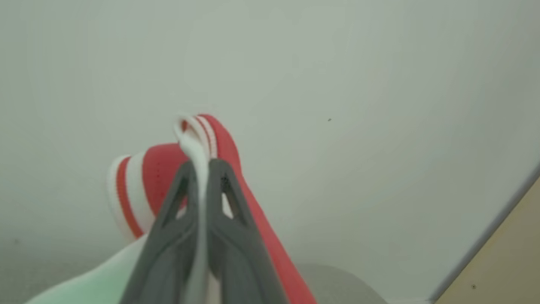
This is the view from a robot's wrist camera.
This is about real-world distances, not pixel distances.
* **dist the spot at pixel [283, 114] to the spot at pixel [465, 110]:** 417 millimeters
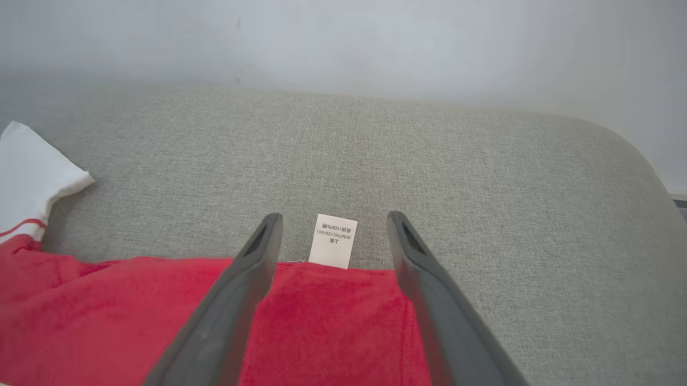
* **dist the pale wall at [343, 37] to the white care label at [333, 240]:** 313 millimeters
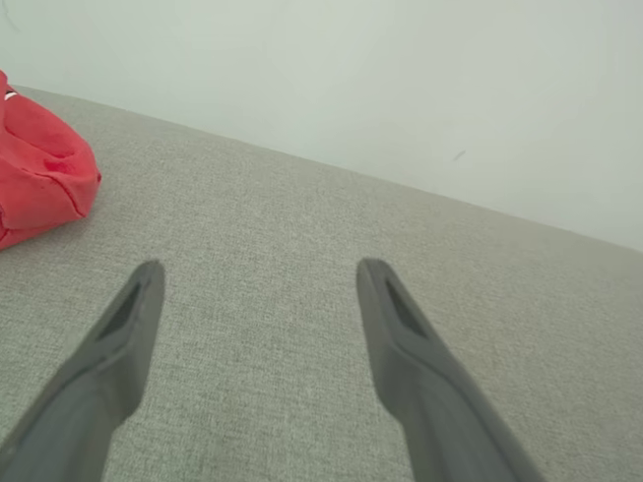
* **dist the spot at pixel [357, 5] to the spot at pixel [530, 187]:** 332 millimeters
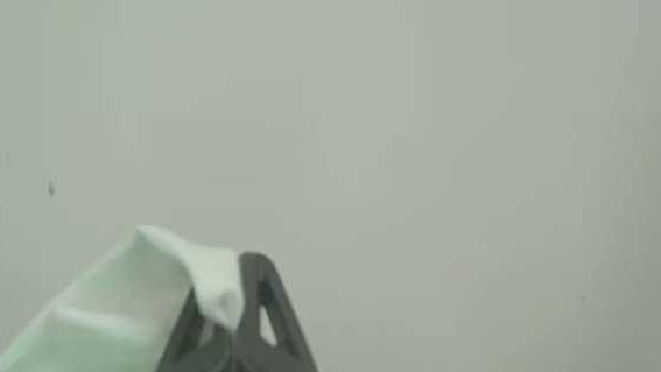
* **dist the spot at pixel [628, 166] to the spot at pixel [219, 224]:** 442 millimeters
